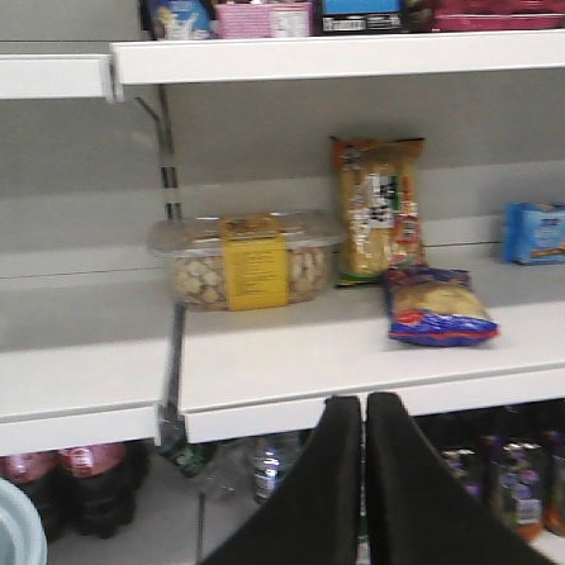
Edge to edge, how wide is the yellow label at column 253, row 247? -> 7.0 centimeters
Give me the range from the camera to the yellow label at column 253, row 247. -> 71.7 centimeters
